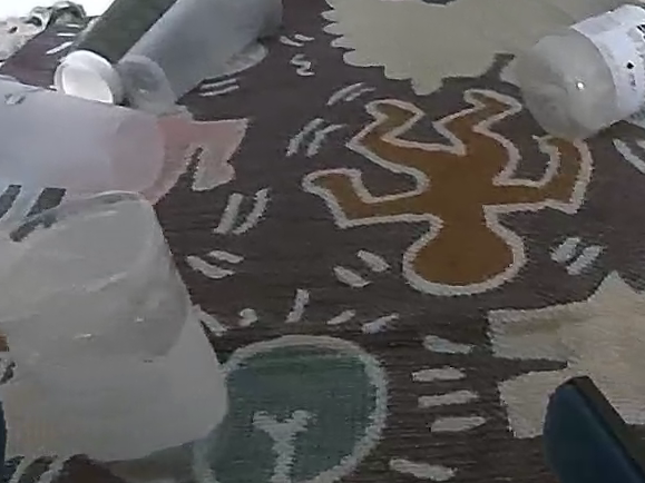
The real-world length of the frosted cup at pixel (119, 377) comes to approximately 9.6 cm.
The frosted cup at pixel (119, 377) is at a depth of 21.4 cm.
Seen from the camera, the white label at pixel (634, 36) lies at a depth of 34.4 cm.
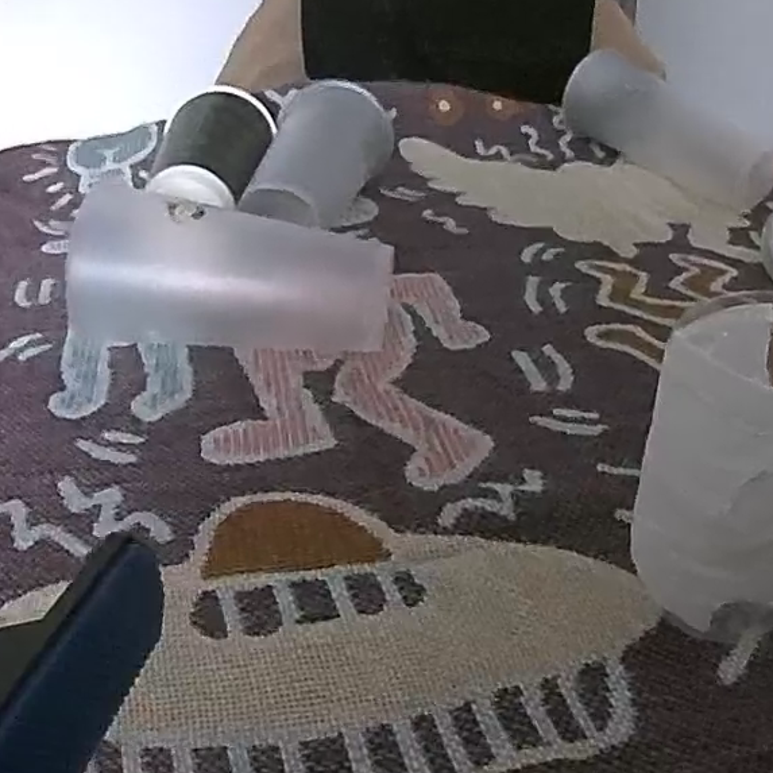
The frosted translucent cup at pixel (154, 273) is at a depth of 37.0 cm.
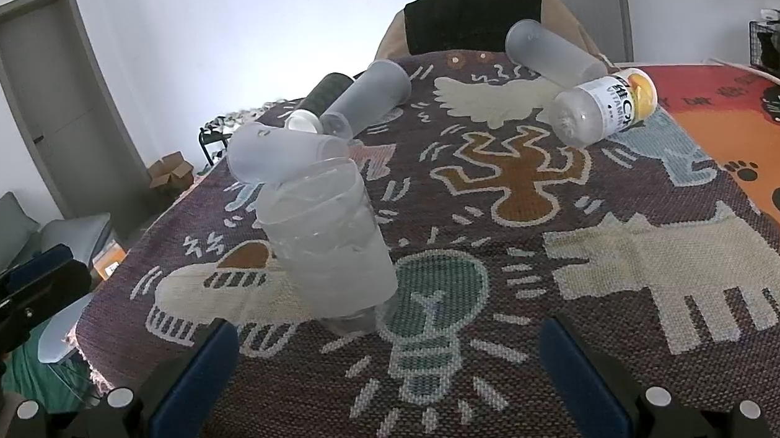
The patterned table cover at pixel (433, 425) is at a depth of 17.8 cm.
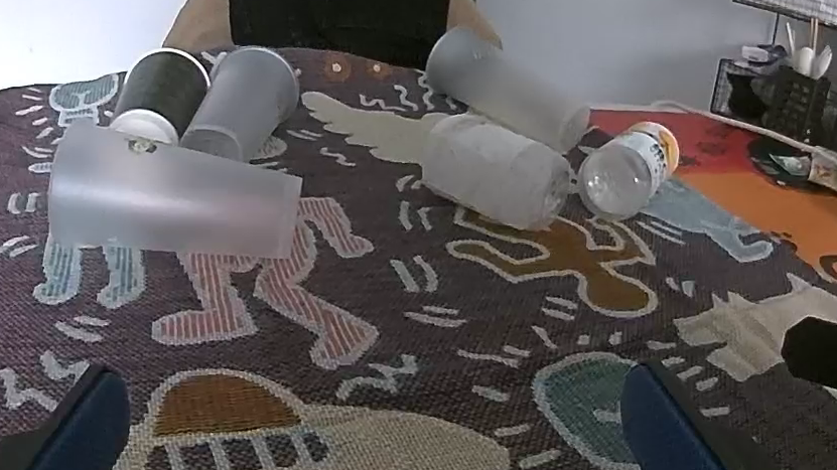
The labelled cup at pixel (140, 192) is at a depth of 35.9 cm.
